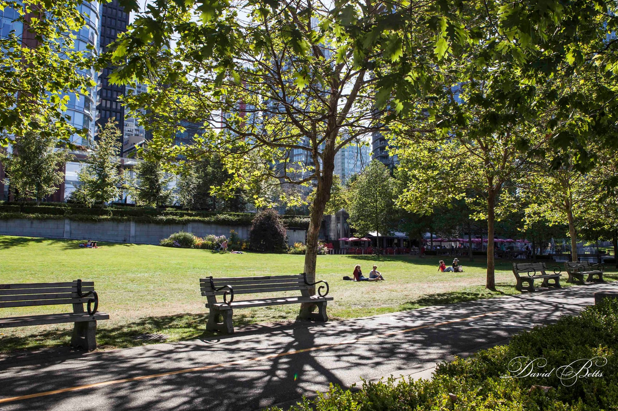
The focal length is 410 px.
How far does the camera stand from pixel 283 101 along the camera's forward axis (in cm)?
905

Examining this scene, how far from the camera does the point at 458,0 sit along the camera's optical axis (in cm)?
417

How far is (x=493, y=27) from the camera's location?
5659 mm

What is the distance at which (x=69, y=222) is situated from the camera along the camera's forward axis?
3567 cm

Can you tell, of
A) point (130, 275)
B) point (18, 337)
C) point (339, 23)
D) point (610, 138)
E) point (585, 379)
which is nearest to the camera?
point (585, 379)

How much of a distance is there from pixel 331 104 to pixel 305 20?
4964 millimetres

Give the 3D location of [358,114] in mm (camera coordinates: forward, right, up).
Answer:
(11070, 1350, 2492)

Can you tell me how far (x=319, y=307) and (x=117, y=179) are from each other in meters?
36.2

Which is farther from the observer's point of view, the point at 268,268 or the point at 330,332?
the point at 268,268

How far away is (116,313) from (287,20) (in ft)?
28.8

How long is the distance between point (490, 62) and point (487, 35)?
1.97m

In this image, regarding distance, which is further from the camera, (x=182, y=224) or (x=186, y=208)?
(x=186, y=208)

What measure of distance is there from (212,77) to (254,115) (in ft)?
8.55

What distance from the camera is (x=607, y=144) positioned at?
6.62 m

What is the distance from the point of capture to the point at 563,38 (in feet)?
20.1

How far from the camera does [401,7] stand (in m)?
6.76

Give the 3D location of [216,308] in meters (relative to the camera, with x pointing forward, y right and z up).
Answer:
(8.47, -1.87, -2.10)

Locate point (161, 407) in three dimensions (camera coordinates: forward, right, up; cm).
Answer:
(455, -159, -219)

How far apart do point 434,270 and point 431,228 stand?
18.9 m

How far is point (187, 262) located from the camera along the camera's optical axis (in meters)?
25.8

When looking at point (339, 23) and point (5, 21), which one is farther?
point (5, 21)

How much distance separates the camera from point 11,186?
39616 millimetres

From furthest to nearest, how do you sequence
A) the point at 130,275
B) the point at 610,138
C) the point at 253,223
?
the point at 253,223, the point at 130,275, the point at 610,138
